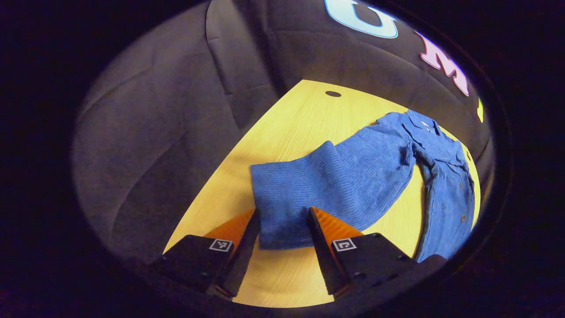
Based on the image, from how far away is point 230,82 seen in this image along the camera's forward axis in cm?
53.4

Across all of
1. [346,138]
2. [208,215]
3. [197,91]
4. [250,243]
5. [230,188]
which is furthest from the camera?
[197,91]

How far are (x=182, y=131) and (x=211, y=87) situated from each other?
247 millimetres

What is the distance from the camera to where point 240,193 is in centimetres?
17.1

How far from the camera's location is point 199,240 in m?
0.07

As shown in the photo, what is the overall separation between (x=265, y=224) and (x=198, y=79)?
611mm

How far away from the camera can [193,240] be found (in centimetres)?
6.8

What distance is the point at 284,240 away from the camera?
0.407 ft

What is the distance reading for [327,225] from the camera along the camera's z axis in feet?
0.34

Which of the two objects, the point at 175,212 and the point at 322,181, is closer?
the point at 322,181

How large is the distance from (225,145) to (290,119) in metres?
0.54

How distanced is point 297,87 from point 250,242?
0.54m

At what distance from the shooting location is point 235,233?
9.0 cm

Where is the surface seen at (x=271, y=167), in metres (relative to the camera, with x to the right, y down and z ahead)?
(-0.015, 0.008, 0.195)

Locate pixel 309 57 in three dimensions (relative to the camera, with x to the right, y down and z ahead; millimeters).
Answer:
(114, -492, 426)

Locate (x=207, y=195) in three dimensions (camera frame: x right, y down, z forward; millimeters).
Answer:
(-101, 52, 167)

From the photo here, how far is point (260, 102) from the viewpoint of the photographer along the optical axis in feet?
2.34

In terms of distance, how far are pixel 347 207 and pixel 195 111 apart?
62.0 centimetres

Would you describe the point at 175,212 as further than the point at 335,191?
Yes

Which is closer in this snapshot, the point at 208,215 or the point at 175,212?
the point at 208,215

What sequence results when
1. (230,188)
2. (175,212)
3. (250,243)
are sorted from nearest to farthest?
(250,243) → (230,188) → (175,212)

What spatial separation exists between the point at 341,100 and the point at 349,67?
9.02 inches

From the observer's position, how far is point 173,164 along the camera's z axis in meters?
0.46
